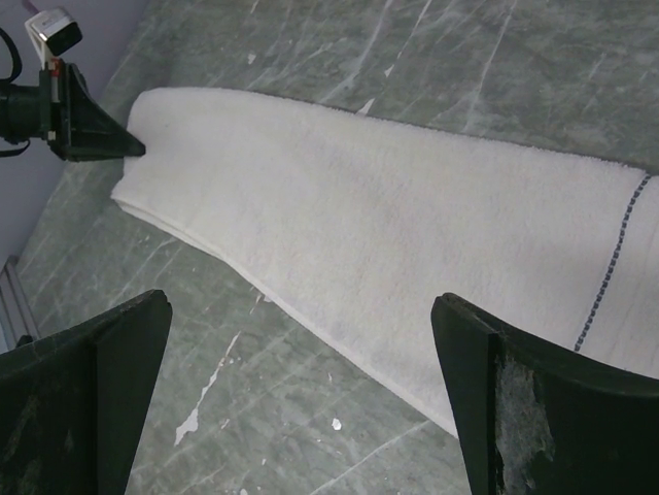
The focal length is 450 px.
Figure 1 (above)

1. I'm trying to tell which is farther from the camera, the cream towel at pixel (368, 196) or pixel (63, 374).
The cream towel at pixel (368, 196), it's more distant.
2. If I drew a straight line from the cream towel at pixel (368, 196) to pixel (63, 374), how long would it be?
The distance is about 0.259 m.
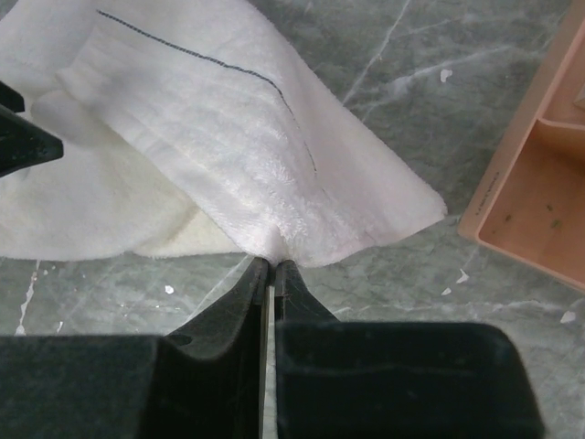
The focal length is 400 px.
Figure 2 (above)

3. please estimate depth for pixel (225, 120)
Approximately 0.228 m.
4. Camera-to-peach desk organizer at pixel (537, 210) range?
0.280 m, roughly.
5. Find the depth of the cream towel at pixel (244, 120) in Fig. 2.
0.220 m, roughly.
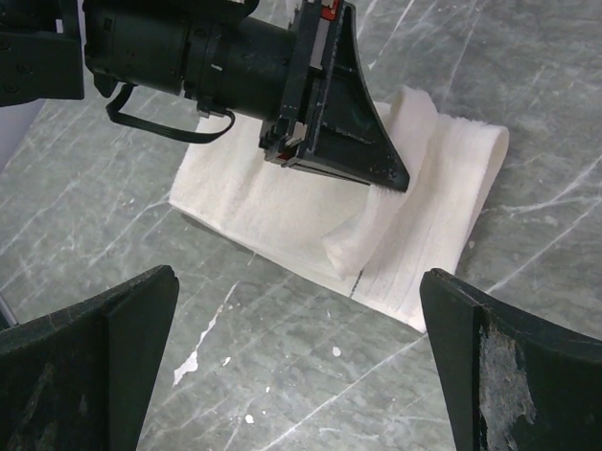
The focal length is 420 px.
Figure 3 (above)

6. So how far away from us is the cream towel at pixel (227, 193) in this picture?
It's about 0.403 m away.
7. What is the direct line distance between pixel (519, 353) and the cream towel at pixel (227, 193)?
roughly 0.349 m
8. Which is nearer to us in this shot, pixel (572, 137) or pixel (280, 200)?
That would be pixel (572, 137).
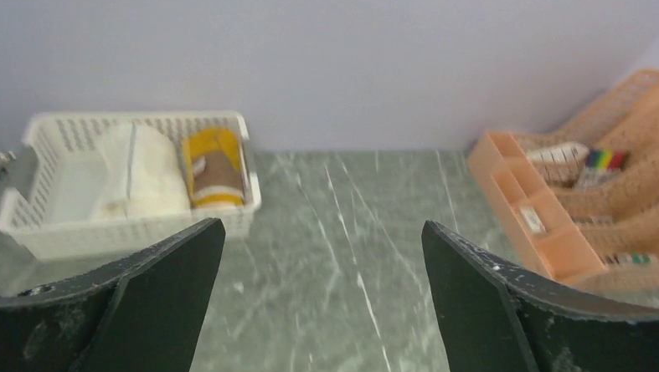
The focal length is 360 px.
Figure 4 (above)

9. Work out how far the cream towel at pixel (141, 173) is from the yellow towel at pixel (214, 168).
Straight line: 0.097 m.
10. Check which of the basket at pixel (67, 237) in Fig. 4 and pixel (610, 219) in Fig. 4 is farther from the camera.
Pixel (610, 219) in Fig. 4 lies farther out.
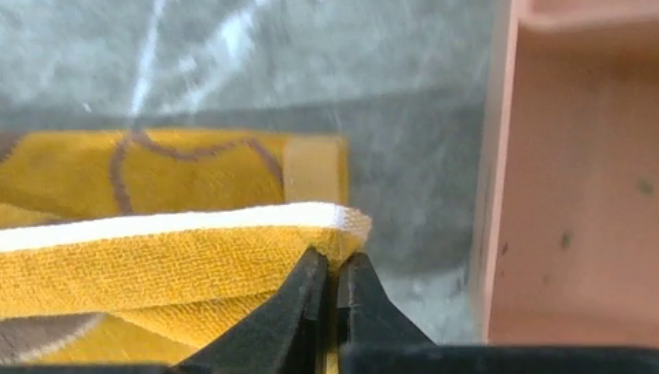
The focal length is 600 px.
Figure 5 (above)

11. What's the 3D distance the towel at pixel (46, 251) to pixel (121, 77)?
That's roughly 0.065 m.
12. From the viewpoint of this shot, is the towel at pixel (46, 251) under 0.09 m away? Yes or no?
No.
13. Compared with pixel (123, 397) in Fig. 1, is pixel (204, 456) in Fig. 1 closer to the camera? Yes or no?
No.
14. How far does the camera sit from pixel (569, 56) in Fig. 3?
The depth is 0.303 m.
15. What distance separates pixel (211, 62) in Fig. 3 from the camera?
Pixel (211, 62) in Fig. 3 sits about 0.226 m away.
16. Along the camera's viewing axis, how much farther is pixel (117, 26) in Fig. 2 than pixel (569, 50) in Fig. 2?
Roughly 0.066 m farther from the camera.
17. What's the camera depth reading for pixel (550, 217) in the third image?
That's 0.279 m.
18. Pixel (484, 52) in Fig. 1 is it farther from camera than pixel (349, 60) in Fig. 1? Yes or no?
No.
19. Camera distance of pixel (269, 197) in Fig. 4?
It's about 0.618 m away.
